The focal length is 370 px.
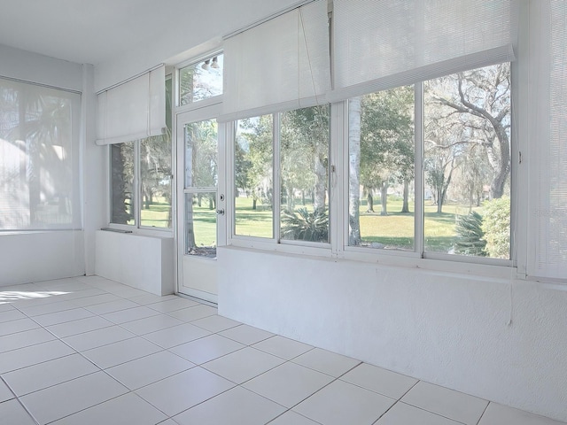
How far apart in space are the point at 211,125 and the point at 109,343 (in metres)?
2.37

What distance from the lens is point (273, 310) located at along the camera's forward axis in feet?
10.4

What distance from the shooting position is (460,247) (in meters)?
2.35

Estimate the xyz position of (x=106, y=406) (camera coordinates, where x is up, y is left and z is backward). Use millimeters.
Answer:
(-1067, 970, -2049)

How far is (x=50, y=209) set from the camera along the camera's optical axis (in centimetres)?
520

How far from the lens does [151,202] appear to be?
492 centimetres

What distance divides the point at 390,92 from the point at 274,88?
39.5 inches

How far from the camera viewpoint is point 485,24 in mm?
2090

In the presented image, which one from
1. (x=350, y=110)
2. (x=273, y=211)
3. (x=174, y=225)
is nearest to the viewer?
(x=350, y=110)

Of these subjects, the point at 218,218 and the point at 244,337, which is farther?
the point at 218,218

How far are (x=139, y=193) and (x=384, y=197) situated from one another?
3.63 metres

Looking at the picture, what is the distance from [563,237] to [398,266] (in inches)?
37.0

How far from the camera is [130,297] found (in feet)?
14.4

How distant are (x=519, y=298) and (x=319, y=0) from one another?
2.46 meters

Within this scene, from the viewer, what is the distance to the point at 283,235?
3.35 meters

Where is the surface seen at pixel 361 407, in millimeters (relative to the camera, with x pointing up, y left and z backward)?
(-1069, -424, -2043)

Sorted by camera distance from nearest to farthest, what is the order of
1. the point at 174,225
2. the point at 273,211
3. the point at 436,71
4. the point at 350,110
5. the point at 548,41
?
1. the point at 548,41
2. the point at 436,71
3. the point at 350,110
4. the point at 273,211
5. the point at 174,225

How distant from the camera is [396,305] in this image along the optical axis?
8.00 ft

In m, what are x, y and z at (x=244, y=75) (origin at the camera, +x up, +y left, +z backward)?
(1.25, 0.36, -3.40)

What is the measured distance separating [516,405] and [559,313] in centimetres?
57

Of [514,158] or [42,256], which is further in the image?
[42,256]

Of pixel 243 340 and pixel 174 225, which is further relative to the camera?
pixel 174 225

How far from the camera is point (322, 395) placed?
2176mm
